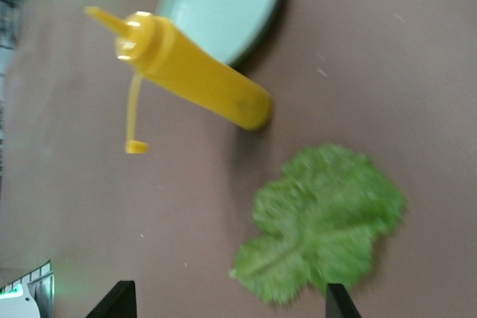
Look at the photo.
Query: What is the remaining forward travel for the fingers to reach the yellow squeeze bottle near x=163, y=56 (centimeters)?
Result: 7.9
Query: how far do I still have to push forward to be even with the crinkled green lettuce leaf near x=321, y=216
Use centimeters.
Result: 10.2
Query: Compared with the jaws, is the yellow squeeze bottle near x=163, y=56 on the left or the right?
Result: left
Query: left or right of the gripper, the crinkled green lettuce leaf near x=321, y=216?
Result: right
